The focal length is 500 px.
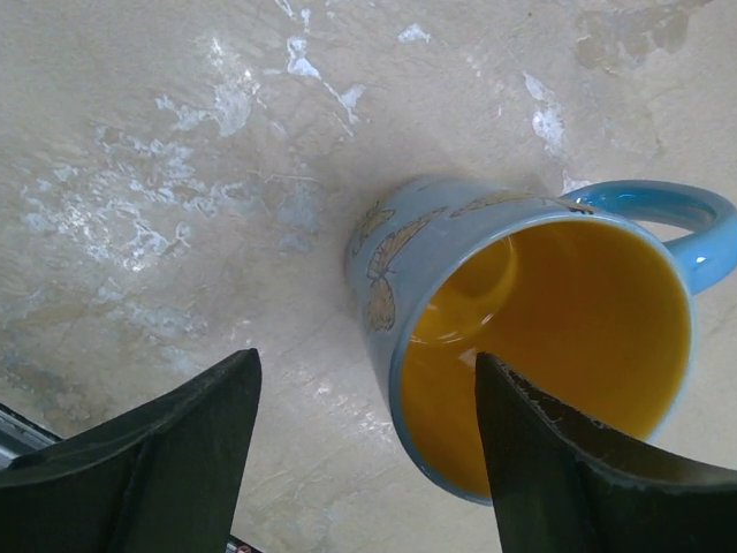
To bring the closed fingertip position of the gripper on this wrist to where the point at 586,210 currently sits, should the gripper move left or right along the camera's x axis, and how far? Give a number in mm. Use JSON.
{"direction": "right", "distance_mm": 54}

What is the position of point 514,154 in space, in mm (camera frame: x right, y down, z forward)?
(68, -56, 227)

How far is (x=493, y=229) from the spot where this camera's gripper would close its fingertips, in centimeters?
5.7

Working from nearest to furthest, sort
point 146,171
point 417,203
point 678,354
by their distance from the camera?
point 678,354
point 417,203
point 146,171

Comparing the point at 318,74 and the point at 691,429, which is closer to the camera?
the point at 318,74

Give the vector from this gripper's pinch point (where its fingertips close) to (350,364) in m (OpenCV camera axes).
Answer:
(-0.008, 0.018, 0.094)

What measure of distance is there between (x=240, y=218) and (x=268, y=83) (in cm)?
5.7

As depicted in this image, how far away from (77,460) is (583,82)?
9.30 inches

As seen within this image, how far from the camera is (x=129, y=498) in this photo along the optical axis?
75 millimetres

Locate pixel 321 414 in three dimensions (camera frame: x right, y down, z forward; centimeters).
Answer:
(-2.3, 6.8, 24.8)

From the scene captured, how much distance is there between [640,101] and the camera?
230 mm

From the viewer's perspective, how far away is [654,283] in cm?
13.3

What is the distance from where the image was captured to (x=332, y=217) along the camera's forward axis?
0.729 ft

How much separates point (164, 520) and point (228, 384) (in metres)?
0.04

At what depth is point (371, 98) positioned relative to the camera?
0.21 metres

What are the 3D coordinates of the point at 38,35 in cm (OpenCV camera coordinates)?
(-12.2, -8.9, 18.8)

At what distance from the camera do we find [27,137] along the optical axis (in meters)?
0.20

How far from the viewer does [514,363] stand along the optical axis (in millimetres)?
208

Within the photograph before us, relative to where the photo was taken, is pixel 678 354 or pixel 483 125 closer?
pixel 678 354

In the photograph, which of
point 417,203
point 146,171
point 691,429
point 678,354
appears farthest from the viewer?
point 691,429

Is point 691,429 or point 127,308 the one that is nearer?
point 127,308

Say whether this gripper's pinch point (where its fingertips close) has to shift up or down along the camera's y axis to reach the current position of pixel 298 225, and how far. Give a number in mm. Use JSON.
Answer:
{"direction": "up", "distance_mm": 48}

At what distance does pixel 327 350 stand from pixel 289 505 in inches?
3.47

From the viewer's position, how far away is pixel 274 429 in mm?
245

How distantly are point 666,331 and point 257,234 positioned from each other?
0.525 feet

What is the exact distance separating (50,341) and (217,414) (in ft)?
0.49

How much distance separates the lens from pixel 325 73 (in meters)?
0.21
